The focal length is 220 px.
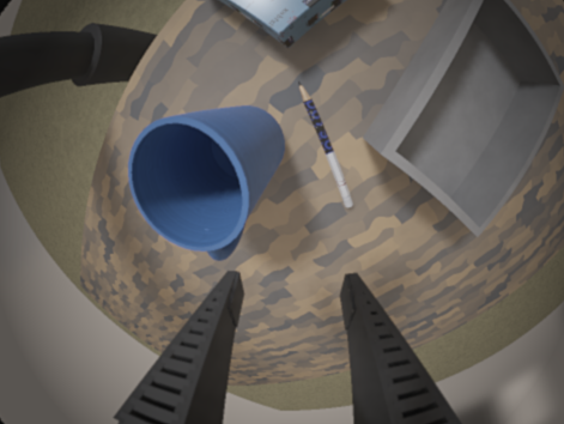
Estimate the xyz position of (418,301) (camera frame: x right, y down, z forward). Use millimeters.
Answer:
(207, 135, 267)

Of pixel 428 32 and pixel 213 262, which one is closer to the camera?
pixel 428 32

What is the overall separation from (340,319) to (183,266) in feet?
0.843

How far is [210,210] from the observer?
15.7 cm

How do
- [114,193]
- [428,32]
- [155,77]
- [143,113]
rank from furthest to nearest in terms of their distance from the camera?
[114,193]
[143,113]
[155,77]
[428,32]

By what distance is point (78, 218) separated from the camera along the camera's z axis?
155.1cm

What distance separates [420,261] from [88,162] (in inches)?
78.75

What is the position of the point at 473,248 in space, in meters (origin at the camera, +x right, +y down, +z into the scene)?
(0.256, 0.047, 0.209)

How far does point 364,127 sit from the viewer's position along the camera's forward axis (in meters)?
0.175

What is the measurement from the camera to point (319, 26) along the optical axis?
0.137 m

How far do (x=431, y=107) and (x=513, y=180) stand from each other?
99 millimetres

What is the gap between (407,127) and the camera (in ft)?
0.372

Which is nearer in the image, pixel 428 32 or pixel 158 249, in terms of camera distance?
pixel 428 32

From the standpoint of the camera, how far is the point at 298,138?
0.624ft

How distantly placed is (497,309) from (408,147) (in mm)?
2598

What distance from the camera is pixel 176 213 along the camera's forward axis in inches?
5.38

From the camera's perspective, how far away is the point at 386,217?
21.3cm

